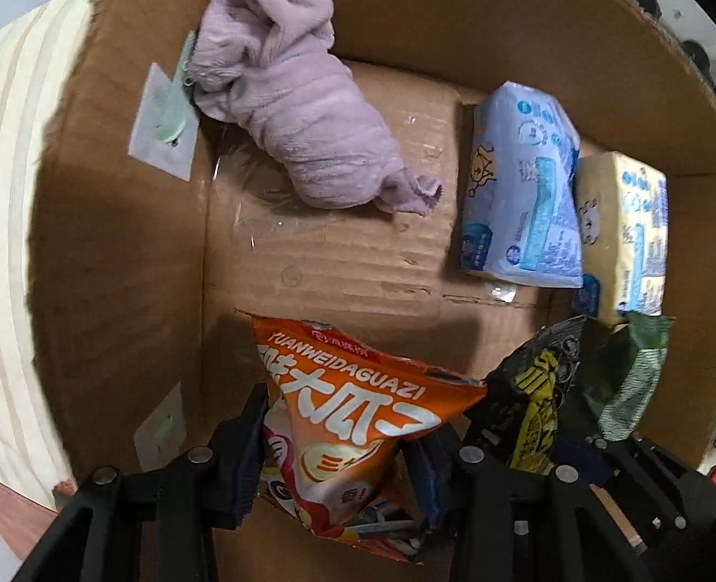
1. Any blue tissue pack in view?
yes
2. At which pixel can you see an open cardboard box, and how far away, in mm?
(121, 205), 73 mm
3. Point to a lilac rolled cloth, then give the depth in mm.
(294, 96), 84 mm
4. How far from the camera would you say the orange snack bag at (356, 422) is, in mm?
77 mm
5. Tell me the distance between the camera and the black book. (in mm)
black book not visible
